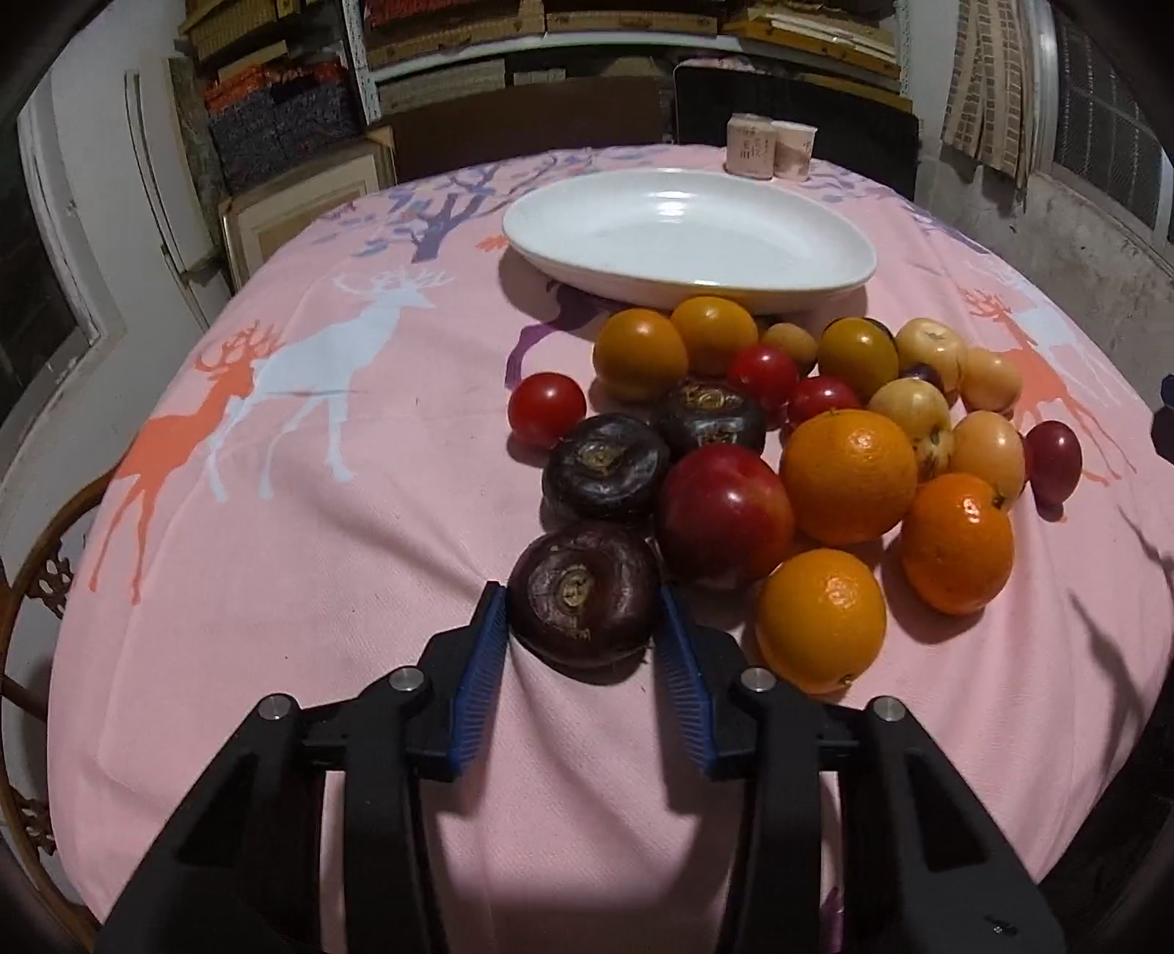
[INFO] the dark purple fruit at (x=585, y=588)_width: 4.0 cm
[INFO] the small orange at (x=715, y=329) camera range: 17.6 cm
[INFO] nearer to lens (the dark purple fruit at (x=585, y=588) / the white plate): the dark purple fruit
